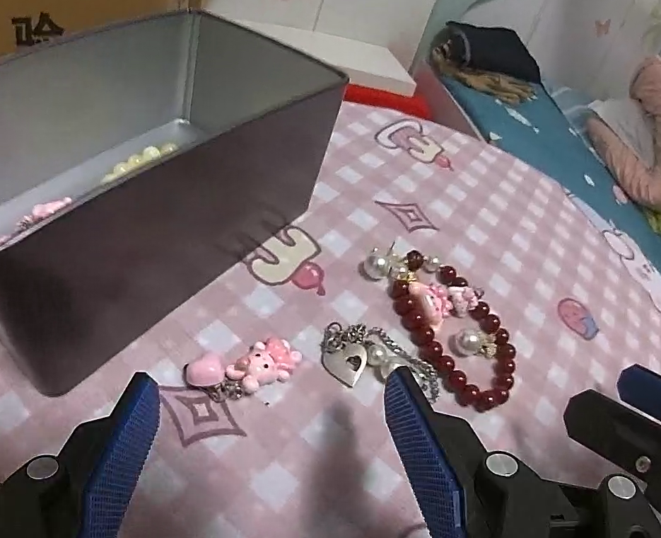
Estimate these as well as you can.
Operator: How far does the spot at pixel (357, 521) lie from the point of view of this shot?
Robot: The estimated depth of the spot at pixel (357, 521) from the camera is 0.119 meters.
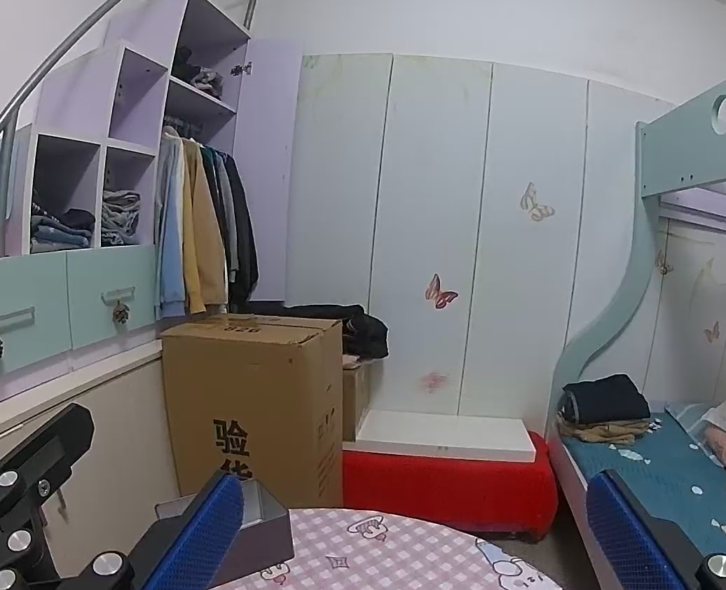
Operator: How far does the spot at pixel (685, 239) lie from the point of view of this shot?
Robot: The estimated depth of the spot at pixel (685, 239) from the camera is 1.428 meters.
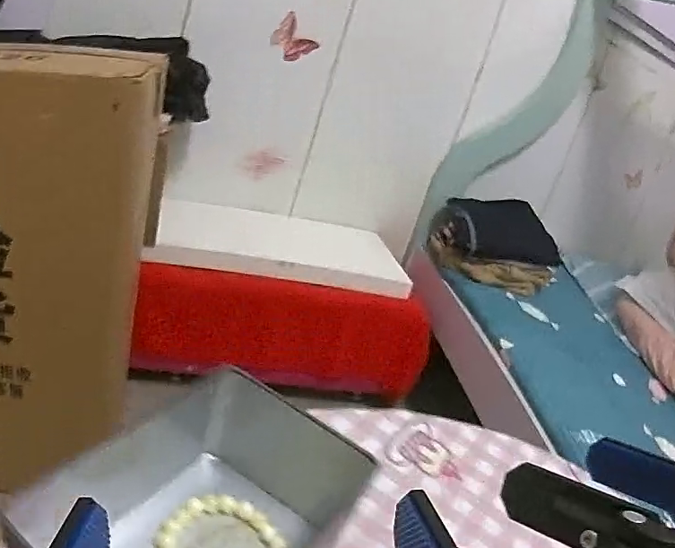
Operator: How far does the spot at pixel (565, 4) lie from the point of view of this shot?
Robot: The estimated depth of the spot at pixel (565, 4) from the camera is 1.425 meters.
